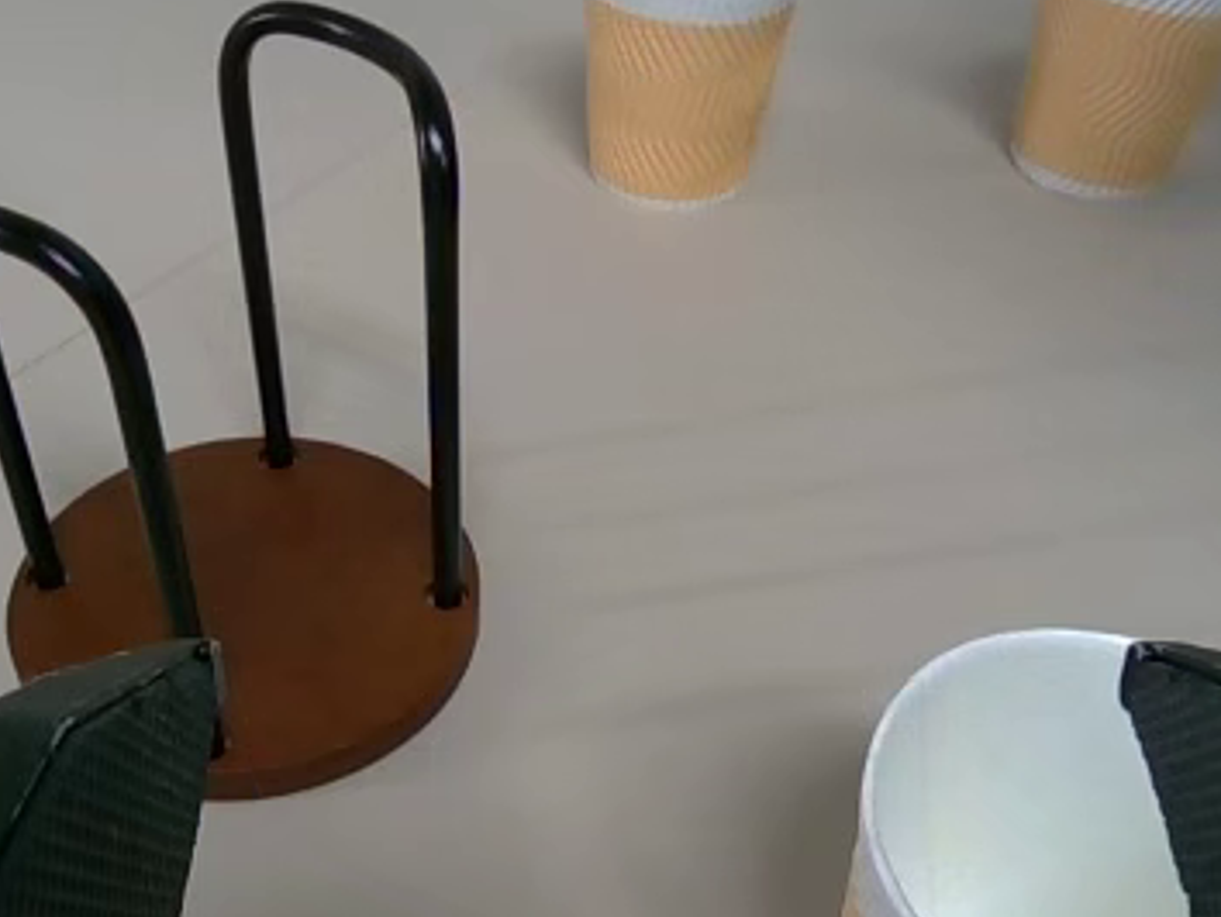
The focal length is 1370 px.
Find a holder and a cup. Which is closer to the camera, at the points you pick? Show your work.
Holder: at (332, 570), depth ≈ 31.5 cm
Cup: at (677, 105), depth ≈ 41.5 cm
Compare the depths: 31.5 < 41.5
Closer to the camera: holder
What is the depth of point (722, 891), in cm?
26.9
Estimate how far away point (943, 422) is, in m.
0.374
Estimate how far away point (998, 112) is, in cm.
49.7
